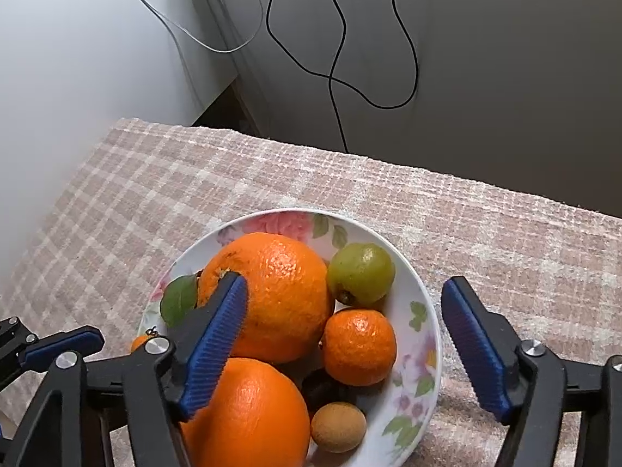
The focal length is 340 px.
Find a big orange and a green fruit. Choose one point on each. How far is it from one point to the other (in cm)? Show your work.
Big orange: pixel (275, 296), depth: about 14.3 cm
Green fruit: pixel (360, 266), depth: about 15.4 cm
Gap in the image plane: about 4.0 cm
Depth gap = 15.4 - 14.3 = 1.1 cm
Straight-line distance = sqrt(gap in the image plane^2 + depth gap^2) = sqrt(4.0^2 + 1.1^2) = 4.1 cm
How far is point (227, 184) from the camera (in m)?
0.281
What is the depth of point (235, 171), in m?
0.289
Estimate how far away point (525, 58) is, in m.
0.385
